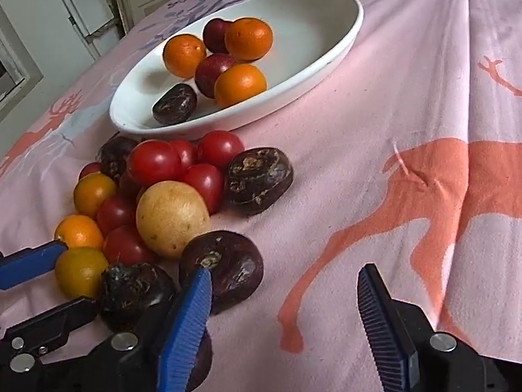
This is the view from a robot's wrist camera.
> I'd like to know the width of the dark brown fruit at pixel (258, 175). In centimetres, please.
Something like 4.1 centimetres.
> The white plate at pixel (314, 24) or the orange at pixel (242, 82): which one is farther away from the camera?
The white plate, I'd say.
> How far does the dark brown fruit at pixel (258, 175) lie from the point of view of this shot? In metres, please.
Looks like 0.194 metres.
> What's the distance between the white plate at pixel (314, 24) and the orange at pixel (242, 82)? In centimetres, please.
They're about 14.8 centimetres apart.
